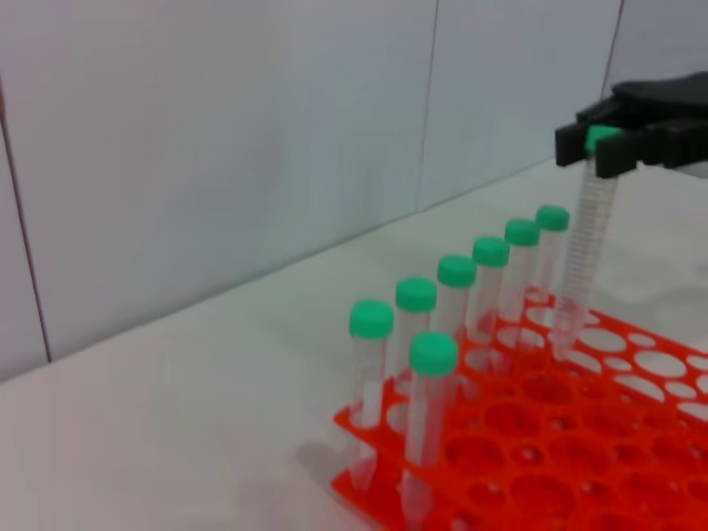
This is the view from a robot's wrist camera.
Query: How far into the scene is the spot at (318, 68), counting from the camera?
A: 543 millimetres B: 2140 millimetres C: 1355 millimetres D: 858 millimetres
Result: A
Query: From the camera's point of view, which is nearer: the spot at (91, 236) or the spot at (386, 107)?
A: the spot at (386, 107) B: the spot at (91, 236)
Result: B
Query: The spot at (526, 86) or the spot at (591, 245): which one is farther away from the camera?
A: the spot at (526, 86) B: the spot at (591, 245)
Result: A
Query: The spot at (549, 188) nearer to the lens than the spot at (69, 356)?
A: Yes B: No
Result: B
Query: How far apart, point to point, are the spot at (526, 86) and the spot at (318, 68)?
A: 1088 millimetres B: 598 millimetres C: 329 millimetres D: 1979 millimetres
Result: C
